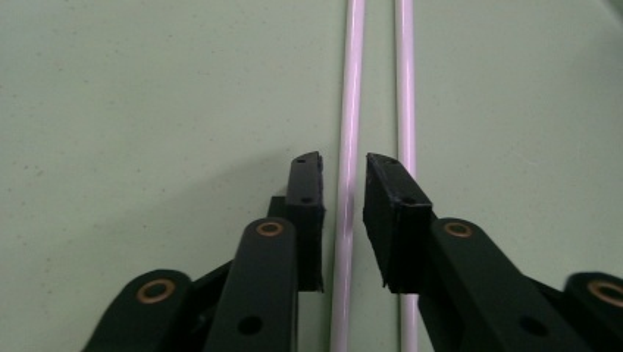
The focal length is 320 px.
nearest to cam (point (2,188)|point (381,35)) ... point (2,188)
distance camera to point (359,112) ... 13 cm
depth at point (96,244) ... 9 cm
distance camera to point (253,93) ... 11 cm
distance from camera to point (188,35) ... 11 cm
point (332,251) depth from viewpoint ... 11 cm
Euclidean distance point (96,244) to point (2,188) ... 3 cm
